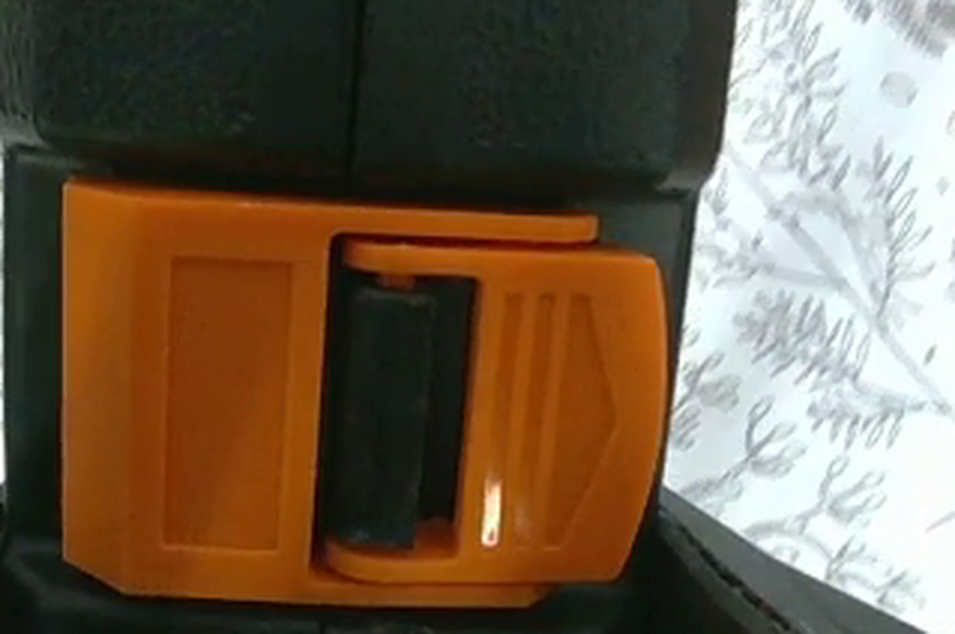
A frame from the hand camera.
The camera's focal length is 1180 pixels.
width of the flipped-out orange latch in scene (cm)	3.7
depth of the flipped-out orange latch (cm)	10.4
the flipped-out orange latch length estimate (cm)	5.5
